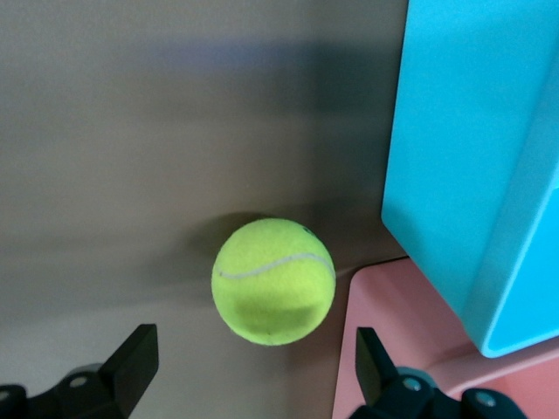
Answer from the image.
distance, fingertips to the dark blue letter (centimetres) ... Not visible.
